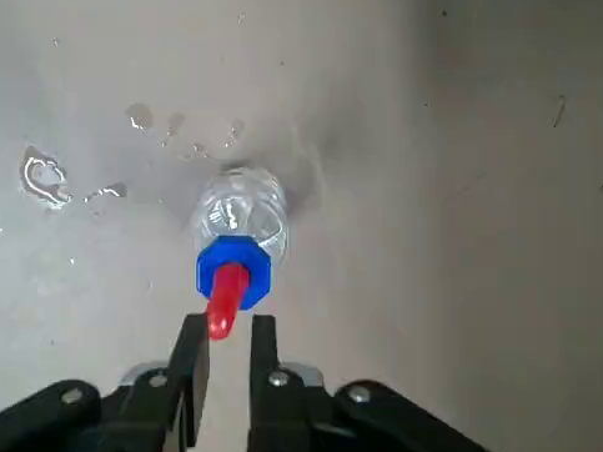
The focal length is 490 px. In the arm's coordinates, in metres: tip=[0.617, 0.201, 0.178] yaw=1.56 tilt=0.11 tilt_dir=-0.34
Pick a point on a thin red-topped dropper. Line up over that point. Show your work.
Thin red-topped dropper: at (230, 280)
Where the gripper would land: (245, 258)
Error right in the image: about -0.005 m
Error up in the image: about -0.004 m
Image right, in the arm's axes = (cos(yaw), sin(yaw)) = (cos(1.56), sin(1.56)) = (0.011, 1.000)
Image up, in the arm's axes = (-sin(yaw), cos(yaw)) = (-1.000, 0.011)
Move = error right * image right + error up * image up = -0.005 * (0.011, 1.000) + (-0.004) * (-1.000, 0.011) = (0.004, -0.005) m
New position = tip + move = (0.617, 0.201) + (0.004, -0.005) = (0.621, 0.196) m
Length of the move = sqrt(0.004^2 + (-0.005)^2) = 0.006 m
Lined up already (within 0.02 m)? 0.006 < 0.02, so yes
